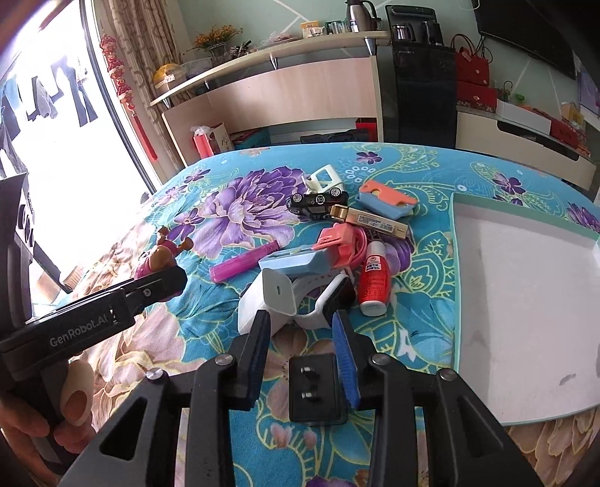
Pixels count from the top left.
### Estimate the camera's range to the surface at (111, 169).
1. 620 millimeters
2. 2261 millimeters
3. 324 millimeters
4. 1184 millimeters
4. 1184 millimeters

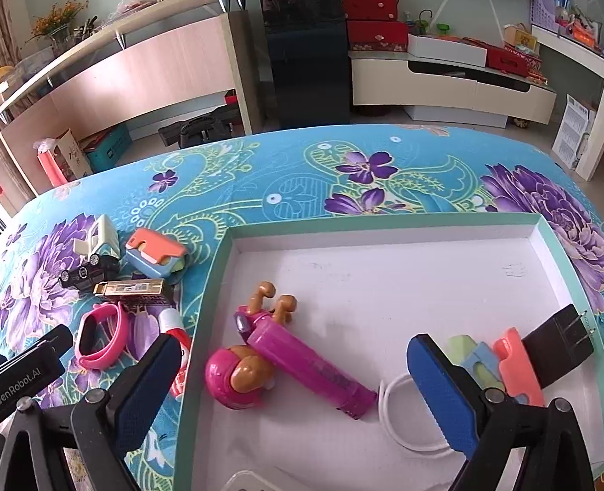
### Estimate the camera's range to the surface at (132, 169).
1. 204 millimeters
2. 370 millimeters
2. 370 millimeters

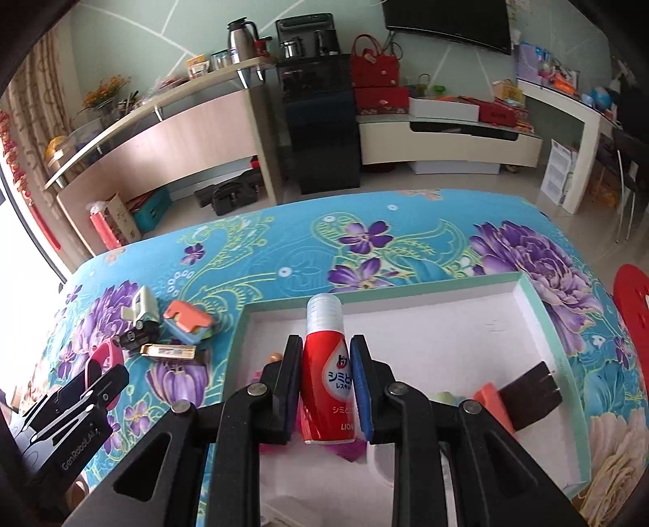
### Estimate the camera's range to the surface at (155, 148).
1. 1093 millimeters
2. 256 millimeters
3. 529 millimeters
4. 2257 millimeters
1. 1093 millimeters

